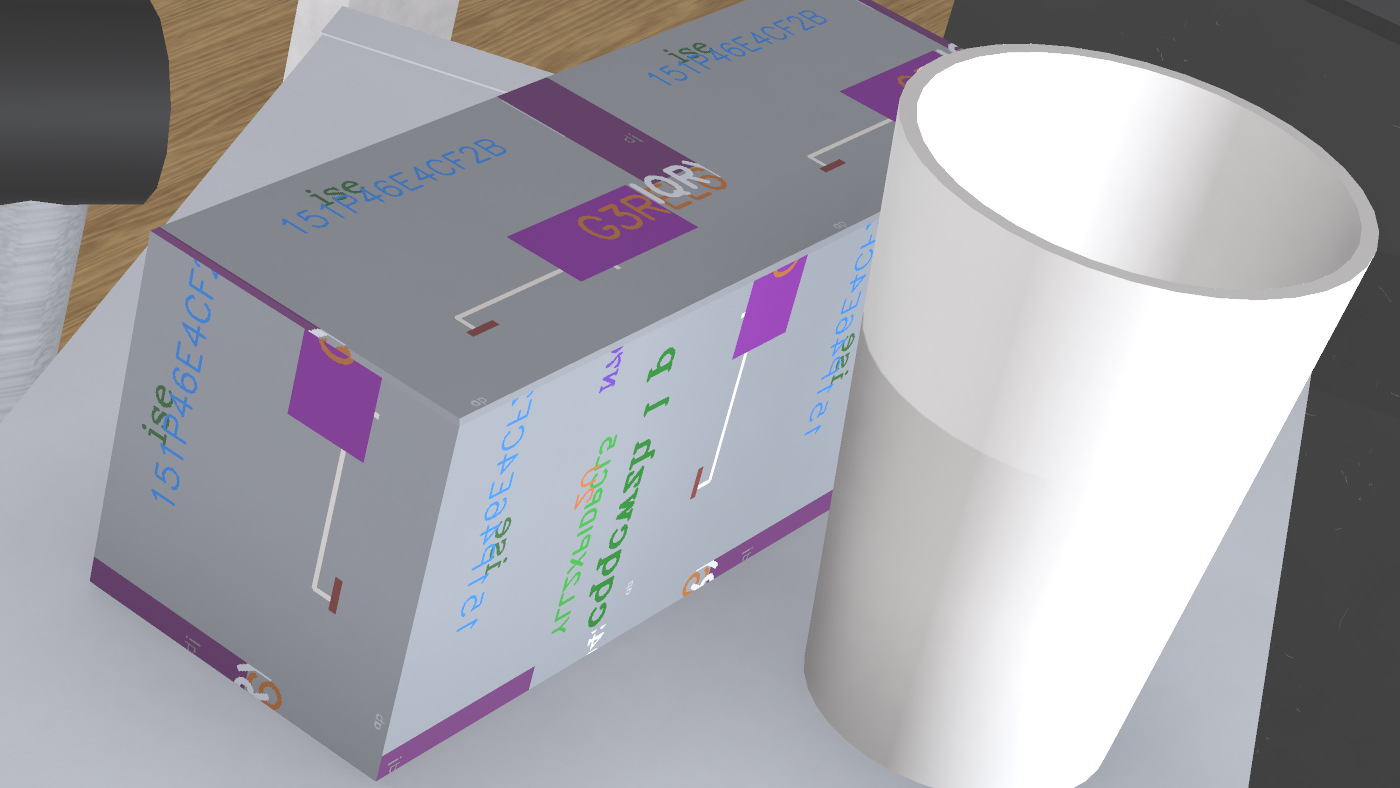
Query: What's the camera's distance to the cup at (1060, 398)?
Result: approximately 556 millimeters
Query: I'm trying to figure out if the spot at pixel (189, 649) or the spot at pixel (1293, 463) is closer to the camera. Which?
Result: the spot at pixel (189, 649)
Query: Could you estimate how far the box at (506, 373) is from the camera?
Result: approximately 552 millimeters
Query: Is the spot at pixel (266, 218) nearer than 800 millimeters to the camera or not?
Result: yes
Query: The spot at pixel (113, 102) or the spot at pixel (594, 609), farther from camera?
Result: the spot at pixel (113, 102)
Query: Tell me how far into the scene the spot at pixel (1144, 435) sits, measured from the camera.
Result: approximately 560 millimeters
